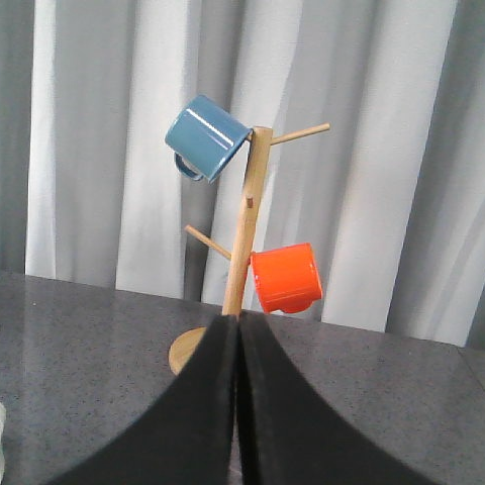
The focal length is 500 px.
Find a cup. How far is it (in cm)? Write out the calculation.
Location: (204, 136)
Opposite edges: (175, 121), (228, 159)
Size in the image = sqrt((228 - 175)^2 + (159 - 121)^2) = 65 px
Physical size ≈ 6.8 cm
Depth = focal length * physical size / size in the image = 500 * 6.8 / 65 = 52.3 cm
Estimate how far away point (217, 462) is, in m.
0.070
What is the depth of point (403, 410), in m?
0.575
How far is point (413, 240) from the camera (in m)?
0.713
